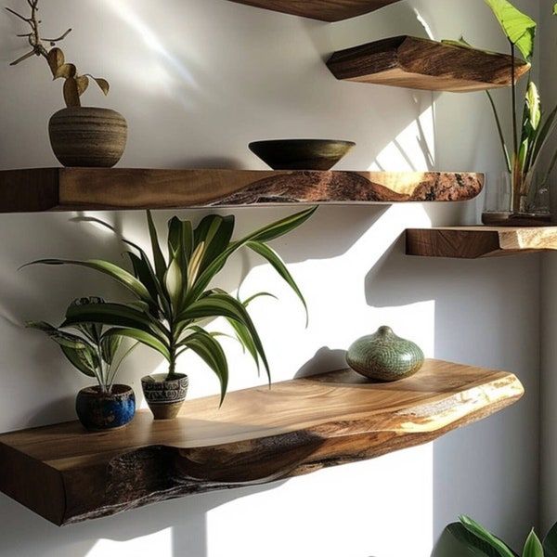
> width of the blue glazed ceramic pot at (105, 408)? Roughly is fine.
0.1 m
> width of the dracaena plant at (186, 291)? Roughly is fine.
0.5 m
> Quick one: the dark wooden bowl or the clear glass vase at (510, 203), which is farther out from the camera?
the clear glass vase
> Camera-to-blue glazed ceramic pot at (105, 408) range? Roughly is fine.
2.2 m
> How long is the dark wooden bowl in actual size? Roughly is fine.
0.2 m
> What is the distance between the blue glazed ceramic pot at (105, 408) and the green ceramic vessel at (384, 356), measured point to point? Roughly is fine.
0.7 m
